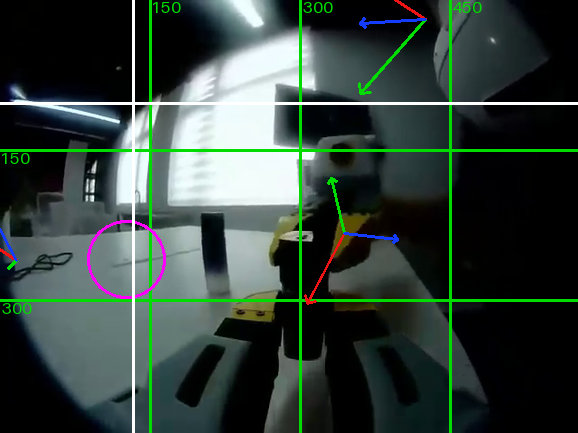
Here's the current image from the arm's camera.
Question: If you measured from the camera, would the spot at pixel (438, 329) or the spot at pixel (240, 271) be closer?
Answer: the spot at pixel (438, 329)

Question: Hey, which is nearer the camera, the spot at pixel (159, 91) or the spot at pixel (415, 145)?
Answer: the spot at pixel (415, 145)

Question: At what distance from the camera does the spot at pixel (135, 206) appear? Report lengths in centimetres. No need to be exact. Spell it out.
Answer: two hundred thirty centimetres

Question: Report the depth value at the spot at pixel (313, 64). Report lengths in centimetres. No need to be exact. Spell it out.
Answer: one hundred twenty-nine centimetres

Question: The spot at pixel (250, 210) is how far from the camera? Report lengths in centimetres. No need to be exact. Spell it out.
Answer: one hundred fifty-one centimetres

